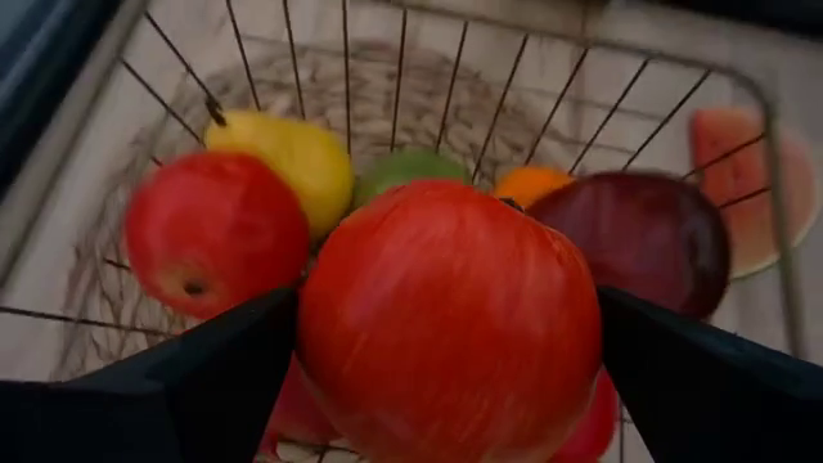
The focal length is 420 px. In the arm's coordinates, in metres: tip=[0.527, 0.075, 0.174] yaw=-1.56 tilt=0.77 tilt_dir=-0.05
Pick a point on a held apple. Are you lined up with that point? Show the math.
Held apple: at (449, 336)
Where the gripper would land if lowered straight down: (452, 307)
Gap right in the image ≈ -0.005 m
Gap up in the image ≈ -0.012 m
Image right, in the arm's axes = (cos(yaw), sin(yaw)) = (cos(-1.56), sin(-1.56)) = (0.011, -1.000)
Image up, in the arm's axes = (-sin(yaw), cos(yaw)) = (1.000, 0.011)
Move = gap right × image right + gap up × image up = -0.005 × (0.011, -1.000) + (-0.012) × (1.000, 0.011) = (-0.012, 0.005) m
New position = tip + move = (0.527, 0.075) + (-0.012, 0.005) = (0.515, 0.080) m
Length of the move = √((-0.012)² + 0.005²) = 0.013 m
Lined up (within 0.02 m)? 0.013 < 0.02, so yes
